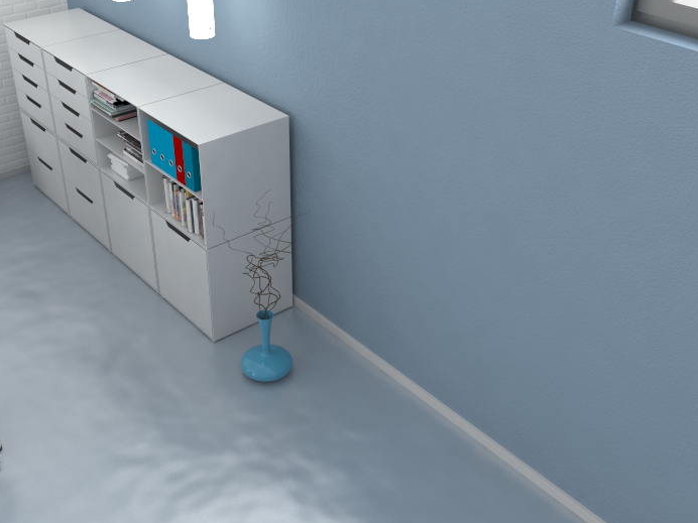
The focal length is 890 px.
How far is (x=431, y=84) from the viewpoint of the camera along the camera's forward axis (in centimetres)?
358

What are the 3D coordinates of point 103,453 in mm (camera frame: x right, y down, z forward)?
(-1107, 868, 3989)

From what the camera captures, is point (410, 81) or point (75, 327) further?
point (75, 327)

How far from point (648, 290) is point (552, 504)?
117 centimetres

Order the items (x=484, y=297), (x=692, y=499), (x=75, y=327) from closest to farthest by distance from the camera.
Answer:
1. (x=692, y=499)
2. (x=484, y=297)
3. (x=75, y=327)

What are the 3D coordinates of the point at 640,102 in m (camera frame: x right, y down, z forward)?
(0.92, -0.51, 2.88)

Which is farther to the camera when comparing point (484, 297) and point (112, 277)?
point (112, 277)

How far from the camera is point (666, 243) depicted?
2.99 m

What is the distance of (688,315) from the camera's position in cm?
303

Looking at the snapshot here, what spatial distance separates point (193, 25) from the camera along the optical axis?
4216mm

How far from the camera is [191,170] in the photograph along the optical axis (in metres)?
4.25

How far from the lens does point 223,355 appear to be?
461 cm

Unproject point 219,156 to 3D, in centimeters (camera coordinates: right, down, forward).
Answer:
(-61, -49, 418)

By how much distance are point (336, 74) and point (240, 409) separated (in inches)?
64.5

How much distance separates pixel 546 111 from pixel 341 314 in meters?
1.85

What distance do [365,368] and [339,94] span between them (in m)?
1.39

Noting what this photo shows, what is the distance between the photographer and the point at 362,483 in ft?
12.8

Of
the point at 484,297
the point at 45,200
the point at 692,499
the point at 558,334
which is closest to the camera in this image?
the point at 692,499

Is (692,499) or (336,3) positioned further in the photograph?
(336,3)

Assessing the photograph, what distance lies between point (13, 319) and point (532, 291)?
113 inches

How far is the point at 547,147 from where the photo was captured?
3.24 meters

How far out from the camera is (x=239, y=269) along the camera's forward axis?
4.59 meters

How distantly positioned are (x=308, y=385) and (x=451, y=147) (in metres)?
1.48
